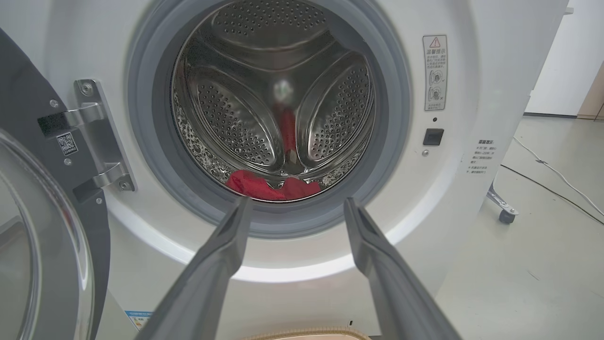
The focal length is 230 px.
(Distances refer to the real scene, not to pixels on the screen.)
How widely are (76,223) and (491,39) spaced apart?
0.375 meters

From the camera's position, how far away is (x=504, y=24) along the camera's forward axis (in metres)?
0.206

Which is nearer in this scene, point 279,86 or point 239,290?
point 239,290

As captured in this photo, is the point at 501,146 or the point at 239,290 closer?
the point at 501,146

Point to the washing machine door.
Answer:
(28, 245)

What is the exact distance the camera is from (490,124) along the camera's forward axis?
251 mm

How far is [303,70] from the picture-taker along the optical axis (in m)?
0.496

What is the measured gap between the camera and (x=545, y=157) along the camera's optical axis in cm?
142.6

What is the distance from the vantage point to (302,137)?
1.928ft

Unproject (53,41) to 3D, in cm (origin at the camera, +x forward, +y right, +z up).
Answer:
(20.2, -23.4, 11.7)

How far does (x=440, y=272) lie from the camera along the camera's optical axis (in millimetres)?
365

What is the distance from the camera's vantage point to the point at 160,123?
0.273m

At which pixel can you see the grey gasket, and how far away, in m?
(146,141), 0.269 m

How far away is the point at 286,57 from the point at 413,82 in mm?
305

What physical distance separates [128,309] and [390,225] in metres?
0.455

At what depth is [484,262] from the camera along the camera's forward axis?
67.2cm

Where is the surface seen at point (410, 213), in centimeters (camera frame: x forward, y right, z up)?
(31.6, 15.0, -6.7)

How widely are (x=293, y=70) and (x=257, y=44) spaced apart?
0.295 ft

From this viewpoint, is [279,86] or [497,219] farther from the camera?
[497,219]
